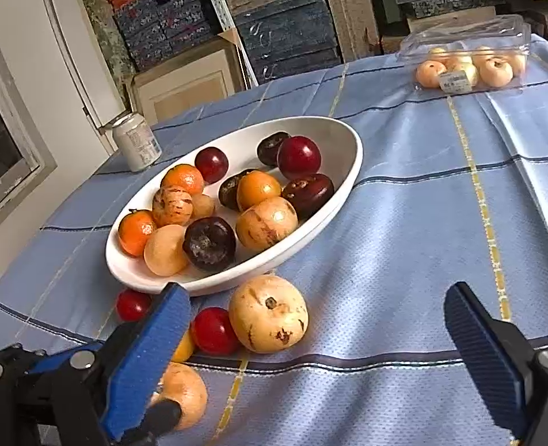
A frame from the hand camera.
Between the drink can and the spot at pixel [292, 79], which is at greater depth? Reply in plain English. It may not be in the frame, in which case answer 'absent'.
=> Of the drink can and the spot at pixel [292, 79], the camera is farther from the spot at pixel [292, 79].
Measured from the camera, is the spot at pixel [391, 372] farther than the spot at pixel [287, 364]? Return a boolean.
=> False
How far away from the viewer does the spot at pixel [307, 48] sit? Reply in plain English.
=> From where the picture was taken, the spot at pixel [307, 48] is about 130.9cm away.
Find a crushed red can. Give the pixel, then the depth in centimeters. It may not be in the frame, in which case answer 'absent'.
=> absent
